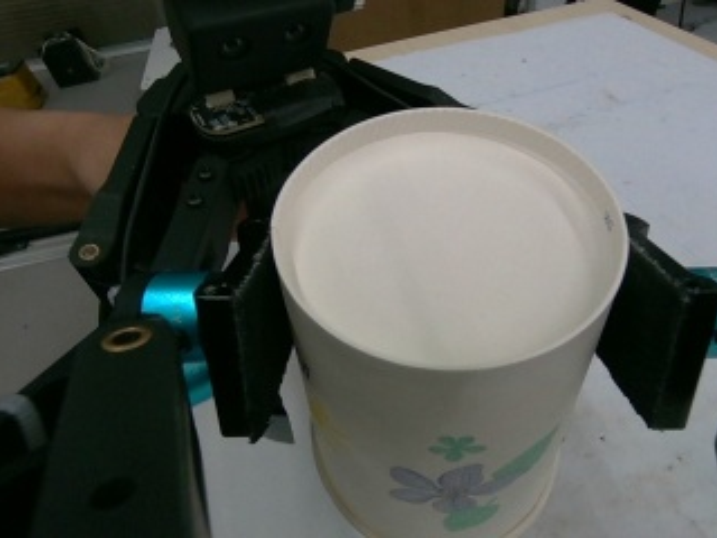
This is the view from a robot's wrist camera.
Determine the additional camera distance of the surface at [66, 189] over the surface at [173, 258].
around 11 centimeters

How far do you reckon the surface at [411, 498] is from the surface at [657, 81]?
around 46 centimeters

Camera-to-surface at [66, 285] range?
around 118 centimeters

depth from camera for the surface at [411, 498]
around 10 centimeters

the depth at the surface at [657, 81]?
around 41 centimeters

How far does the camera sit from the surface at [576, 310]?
around 7 centimeters

